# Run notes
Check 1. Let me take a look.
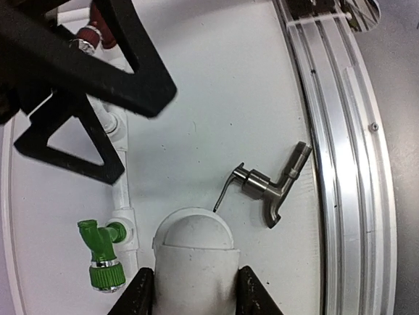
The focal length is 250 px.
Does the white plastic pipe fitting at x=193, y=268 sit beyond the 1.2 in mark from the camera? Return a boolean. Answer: True
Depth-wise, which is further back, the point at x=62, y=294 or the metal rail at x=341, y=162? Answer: The point at x=62, y=294
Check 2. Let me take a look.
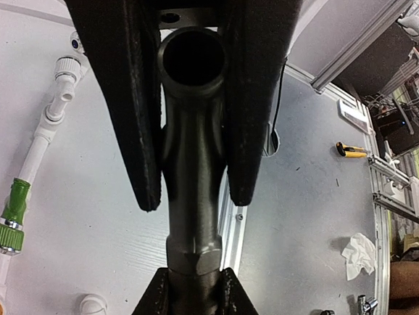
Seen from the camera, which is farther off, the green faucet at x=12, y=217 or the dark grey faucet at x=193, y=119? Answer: The green faucet
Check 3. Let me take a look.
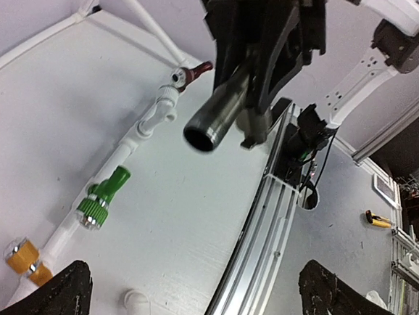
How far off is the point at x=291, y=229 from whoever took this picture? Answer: Around 19.6 in
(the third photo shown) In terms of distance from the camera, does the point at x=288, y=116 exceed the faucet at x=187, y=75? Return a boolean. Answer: True
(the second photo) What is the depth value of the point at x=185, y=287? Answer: Around 2.9 in
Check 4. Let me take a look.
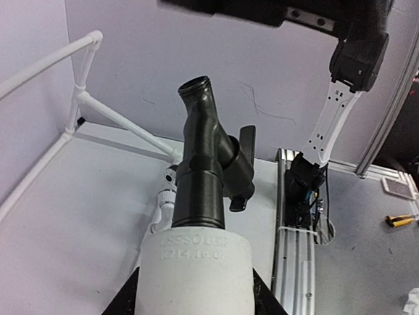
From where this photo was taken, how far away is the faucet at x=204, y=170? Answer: Around 3.7 in
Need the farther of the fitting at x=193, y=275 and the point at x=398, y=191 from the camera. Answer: The point at x=398, y=191
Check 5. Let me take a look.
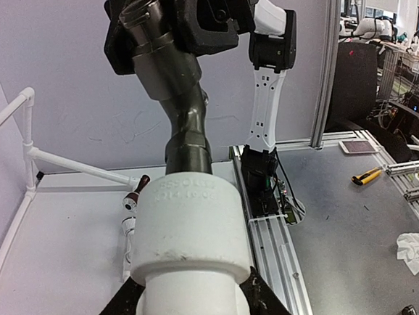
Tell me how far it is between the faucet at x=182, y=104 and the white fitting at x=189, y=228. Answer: Around 2.5 in
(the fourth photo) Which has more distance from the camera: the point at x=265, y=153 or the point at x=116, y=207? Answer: The point at x=265, y=153
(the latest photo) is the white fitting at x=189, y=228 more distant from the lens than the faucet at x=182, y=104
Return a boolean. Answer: False
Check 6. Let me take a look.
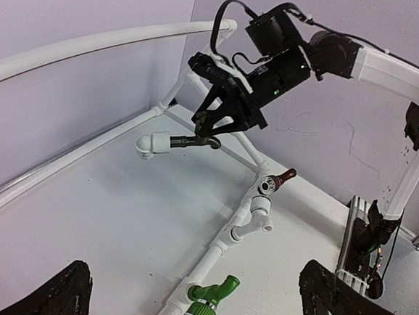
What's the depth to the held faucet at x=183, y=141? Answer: Around 16.2 in
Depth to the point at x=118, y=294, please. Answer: Around 14.6 in
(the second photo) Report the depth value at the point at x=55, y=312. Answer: Around 10.1 in
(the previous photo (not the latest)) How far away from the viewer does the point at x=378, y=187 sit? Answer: Around 25.5 in
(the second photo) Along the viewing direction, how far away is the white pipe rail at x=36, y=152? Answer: Around 12.5 in
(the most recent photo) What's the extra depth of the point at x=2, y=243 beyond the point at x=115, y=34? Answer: Around 2.7 in
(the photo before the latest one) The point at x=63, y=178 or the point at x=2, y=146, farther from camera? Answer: The point at x=63, y=178
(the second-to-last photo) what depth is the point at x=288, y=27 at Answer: Around 16.6 in
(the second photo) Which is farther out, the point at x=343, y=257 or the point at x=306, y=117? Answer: The point at x=306, y=117
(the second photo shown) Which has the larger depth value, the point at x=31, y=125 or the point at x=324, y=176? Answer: The point at x=324, y=176
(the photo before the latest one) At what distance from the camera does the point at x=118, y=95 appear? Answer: Around 26.9 in
